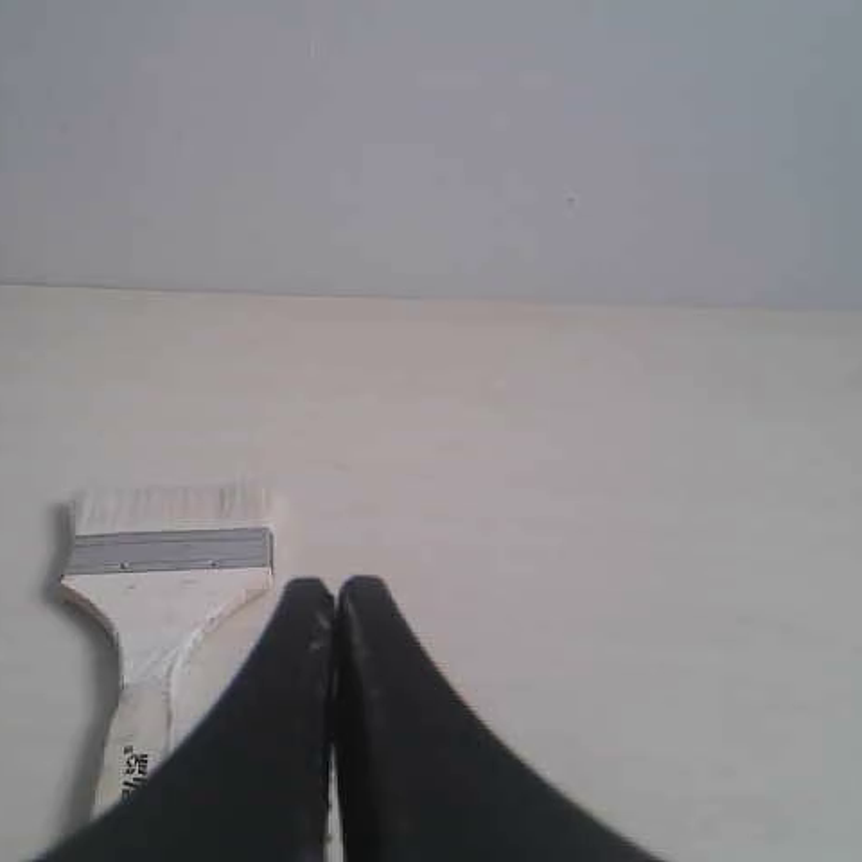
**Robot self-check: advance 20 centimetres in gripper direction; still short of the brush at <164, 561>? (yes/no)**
yes

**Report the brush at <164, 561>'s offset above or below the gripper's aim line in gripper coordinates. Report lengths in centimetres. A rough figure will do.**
down 15 centimetres

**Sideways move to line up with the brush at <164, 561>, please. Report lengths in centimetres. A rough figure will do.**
left 8 centimetres

